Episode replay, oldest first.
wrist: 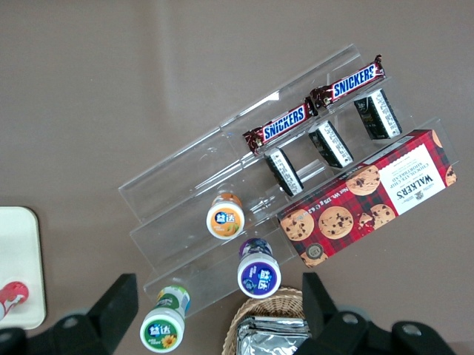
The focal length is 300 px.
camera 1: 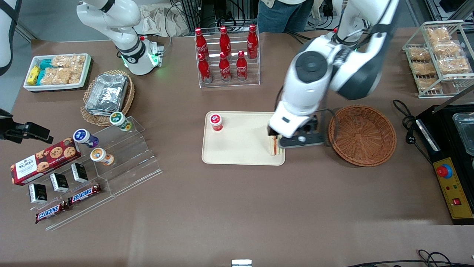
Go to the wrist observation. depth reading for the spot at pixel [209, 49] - 550 mm
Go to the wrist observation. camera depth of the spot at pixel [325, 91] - 440 mm
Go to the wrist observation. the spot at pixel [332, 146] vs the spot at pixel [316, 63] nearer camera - The spot at pixel [332, 146]
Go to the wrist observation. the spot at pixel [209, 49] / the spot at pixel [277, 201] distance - 317 mm
